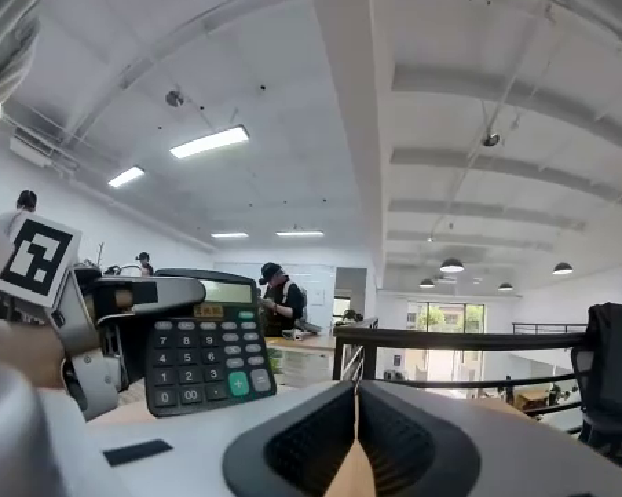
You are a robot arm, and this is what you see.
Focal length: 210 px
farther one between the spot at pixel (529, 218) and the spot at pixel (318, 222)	the spot at pixel (318, 222)
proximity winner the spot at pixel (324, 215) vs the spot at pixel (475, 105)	the spot at pixel (475, 105)
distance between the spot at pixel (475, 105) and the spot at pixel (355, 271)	4.75 m
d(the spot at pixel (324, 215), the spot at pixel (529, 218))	5.46 m
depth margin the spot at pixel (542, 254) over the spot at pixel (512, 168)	1.71 m
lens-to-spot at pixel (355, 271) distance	5.87 m
